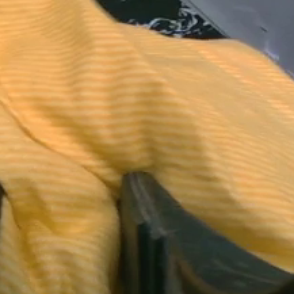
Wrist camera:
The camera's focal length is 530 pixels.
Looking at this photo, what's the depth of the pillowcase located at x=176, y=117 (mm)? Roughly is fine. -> 140
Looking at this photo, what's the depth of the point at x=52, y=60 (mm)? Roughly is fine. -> 155
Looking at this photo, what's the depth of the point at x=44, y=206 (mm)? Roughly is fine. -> 134
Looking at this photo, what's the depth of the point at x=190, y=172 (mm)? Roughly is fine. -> 136
